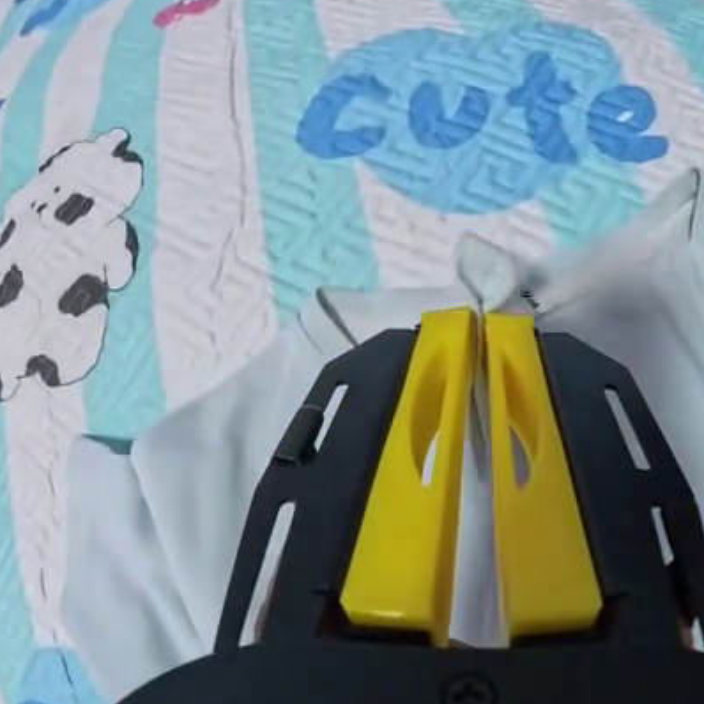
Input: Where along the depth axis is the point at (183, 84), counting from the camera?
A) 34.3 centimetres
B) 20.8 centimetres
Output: A) 34.3 centimetres
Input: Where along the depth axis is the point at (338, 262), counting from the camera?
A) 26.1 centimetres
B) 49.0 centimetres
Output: A) 26.1 centimetres
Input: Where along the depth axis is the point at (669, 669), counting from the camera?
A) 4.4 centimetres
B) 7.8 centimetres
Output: A) 4.4 centimetres
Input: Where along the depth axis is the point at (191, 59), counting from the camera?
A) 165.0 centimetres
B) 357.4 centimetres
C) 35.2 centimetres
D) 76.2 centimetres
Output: C) 35.2 centimetres
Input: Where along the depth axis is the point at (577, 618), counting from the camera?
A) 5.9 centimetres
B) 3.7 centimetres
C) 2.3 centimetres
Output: A) 5.9 centimetres
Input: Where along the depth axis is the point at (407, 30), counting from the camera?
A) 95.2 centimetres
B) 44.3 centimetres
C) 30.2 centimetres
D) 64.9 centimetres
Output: C) 30.2 centimetres
